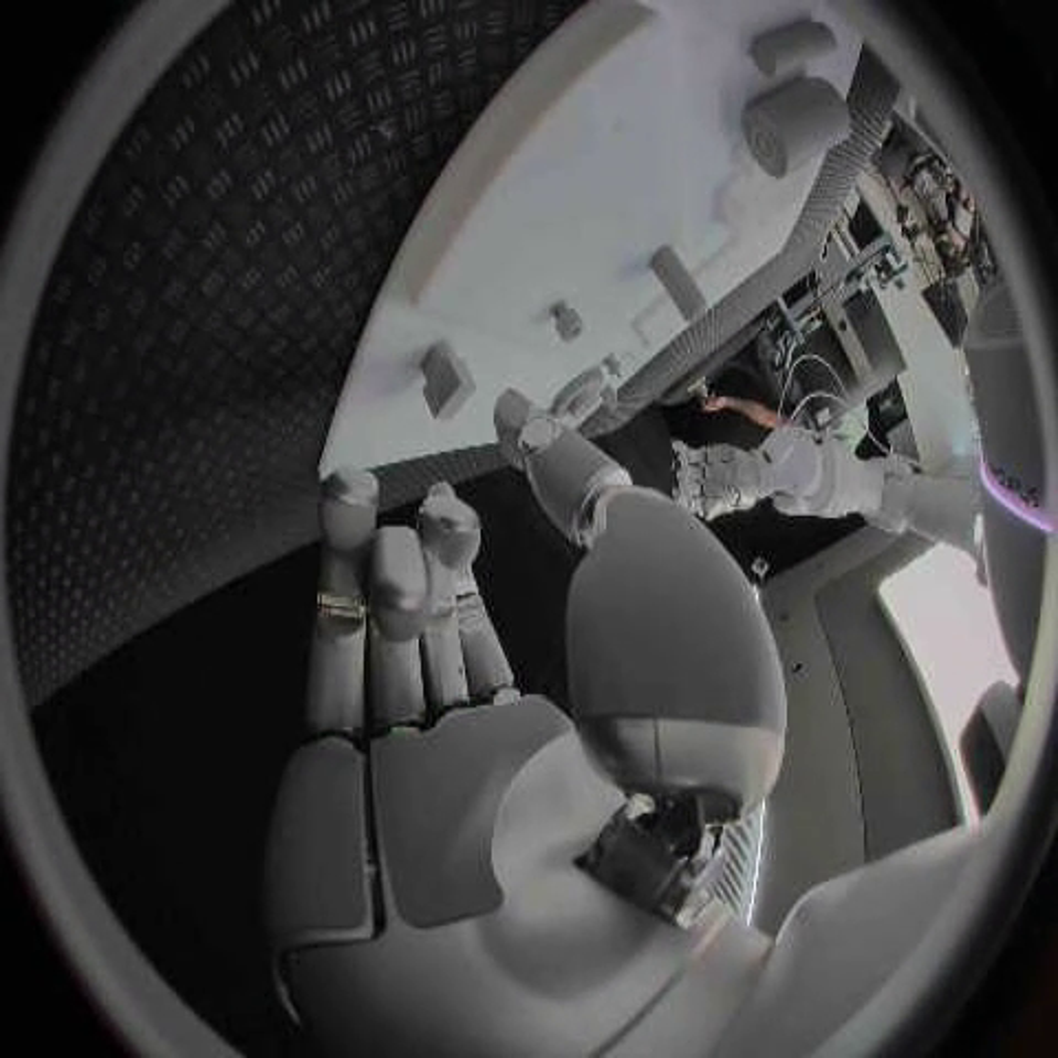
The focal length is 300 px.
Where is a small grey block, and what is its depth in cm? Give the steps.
Location: (450, 384)
Edges: (430, 352), (459, 409)
Size in the image = sqrt((459 - 430)^2 + (409 - 352)^2) = 64 px
True size ≈ 2.7 cm
Depth = focal length * true size / size in the image = 300 * 2.7 / 64 = 12.7 cm
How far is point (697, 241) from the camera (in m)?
0.146
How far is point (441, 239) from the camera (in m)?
0.072
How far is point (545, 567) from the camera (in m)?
0.808
